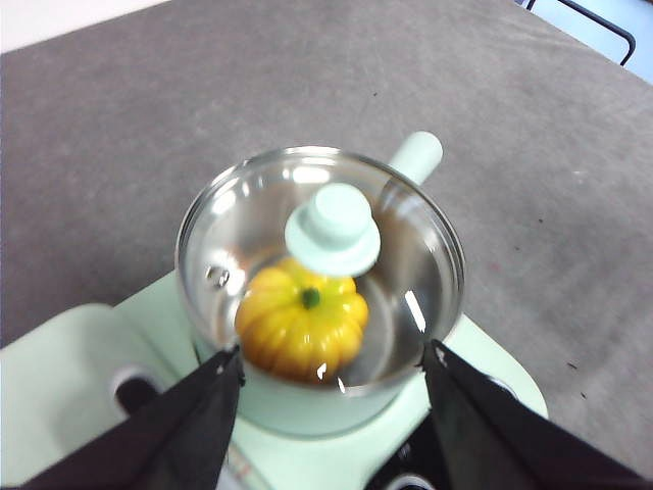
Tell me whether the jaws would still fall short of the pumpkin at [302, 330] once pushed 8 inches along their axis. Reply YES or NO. NO
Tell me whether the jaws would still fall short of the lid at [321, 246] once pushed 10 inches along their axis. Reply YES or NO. NO
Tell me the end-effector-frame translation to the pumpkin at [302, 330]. Move the gripper 2 centimetres to the left, 7 centimetres down and 13 centimetres forward.
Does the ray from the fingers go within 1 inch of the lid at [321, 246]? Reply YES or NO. YES
